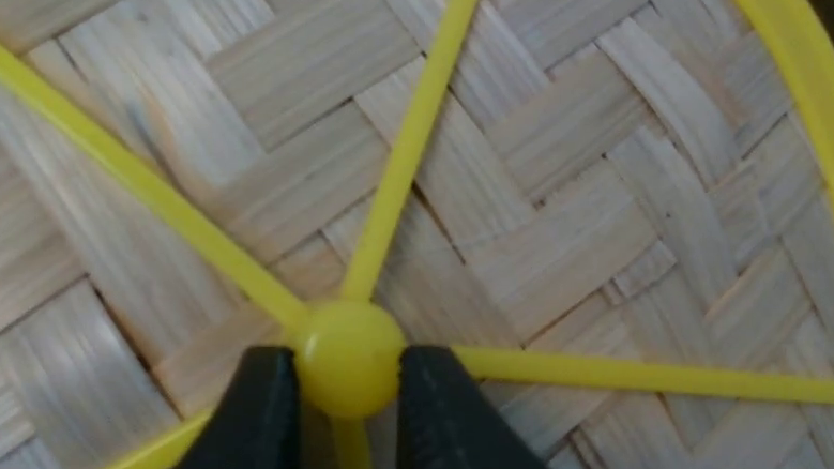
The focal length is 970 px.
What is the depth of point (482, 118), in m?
0.14
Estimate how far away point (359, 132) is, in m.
0.13
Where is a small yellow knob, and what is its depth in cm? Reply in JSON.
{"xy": [348, 341], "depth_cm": 11.4}
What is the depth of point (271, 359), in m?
0.11
